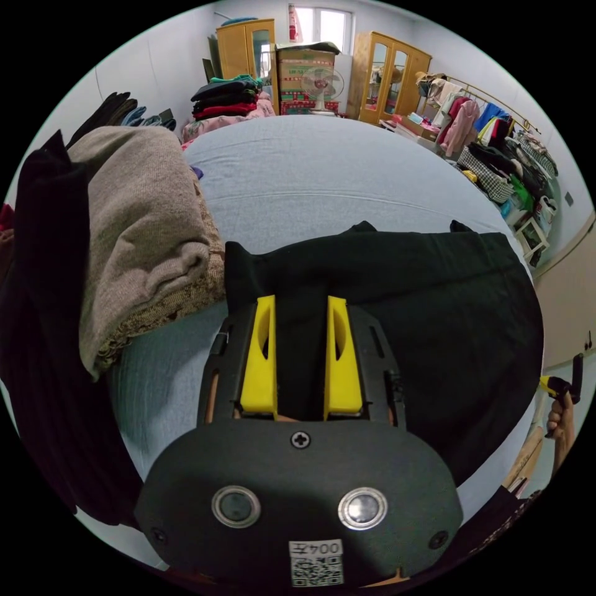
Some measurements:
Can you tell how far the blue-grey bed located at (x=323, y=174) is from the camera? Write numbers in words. Ten inches.
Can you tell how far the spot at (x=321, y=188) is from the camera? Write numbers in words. Ten inches.
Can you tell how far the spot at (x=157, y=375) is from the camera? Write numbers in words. Six inches.
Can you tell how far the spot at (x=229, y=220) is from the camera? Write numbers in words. Nine inches.
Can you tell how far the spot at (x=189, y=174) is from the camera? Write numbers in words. Five inches.
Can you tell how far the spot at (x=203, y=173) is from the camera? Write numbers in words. Eleven inches.
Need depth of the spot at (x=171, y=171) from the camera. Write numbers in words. Four inches.
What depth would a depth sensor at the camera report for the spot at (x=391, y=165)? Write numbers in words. Eleven inches.
